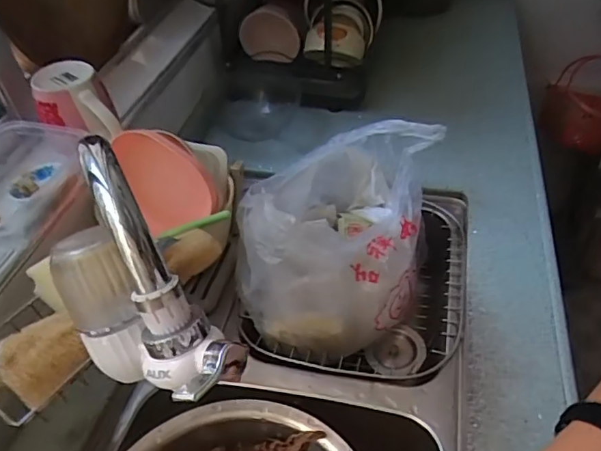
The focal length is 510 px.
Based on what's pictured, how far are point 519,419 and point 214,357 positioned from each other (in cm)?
35.9

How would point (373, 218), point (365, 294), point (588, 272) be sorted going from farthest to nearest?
point (588, 272)
point (373, 218)
point (365, 294)

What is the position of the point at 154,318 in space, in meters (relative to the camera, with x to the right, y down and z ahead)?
(-0.094, 0.060, 0.340)

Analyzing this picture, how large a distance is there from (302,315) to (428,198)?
31.8 centimetres

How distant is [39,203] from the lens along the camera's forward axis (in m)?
0.588

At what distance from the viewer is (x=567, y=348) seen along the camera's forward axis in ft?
1.885

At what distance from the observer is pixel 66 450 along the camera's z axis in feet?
1.798

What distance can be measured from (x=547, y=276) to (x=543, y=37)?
0.883 m

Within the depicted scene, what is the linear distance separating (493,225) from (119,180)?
0.539 meters

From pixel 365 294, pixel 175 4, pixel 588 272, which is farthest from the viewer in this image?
pixel 588 272

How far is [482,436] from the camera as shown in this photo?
0.514 m

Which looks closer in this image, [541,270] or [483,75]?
[541,270]

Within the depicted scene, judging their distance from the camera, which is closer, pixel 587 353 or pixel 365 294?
pixel 365 294

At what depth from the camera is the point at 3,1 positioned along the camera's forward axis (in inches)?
25.80

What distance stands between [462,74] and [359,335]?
890mm

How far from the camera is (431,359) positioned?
609 millimetres

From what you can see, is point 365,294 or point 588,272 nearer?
point 365,294

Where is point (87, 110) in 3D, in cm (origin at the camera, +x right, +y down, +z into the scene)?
(-25.3, -13.7, 63.6)

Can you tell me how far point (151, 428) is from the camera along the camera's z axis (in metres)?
0.556

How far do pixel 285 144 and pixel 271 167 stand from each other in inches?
2.11

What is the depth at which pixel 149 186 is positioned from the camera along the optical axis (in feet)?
2.110

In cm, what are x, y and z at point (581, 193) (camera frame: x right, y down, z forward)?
(86.1, -10.0, 150.6)

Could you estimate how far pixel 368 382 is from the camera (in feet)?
1.956
